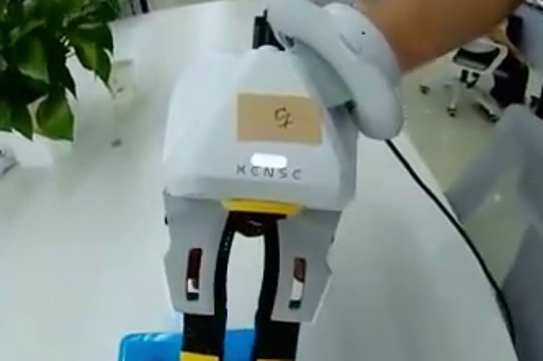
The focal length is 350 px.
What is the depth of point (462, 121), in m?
1.752
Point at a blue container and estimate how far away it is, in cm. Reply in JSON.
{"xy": [149, 356], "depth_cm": 28.1}
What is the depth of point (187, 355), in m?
0.171
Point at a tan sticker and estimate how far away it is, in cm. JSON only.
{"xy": [269, 118], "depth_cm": 9.8}
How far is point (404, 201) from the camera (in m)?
0.401
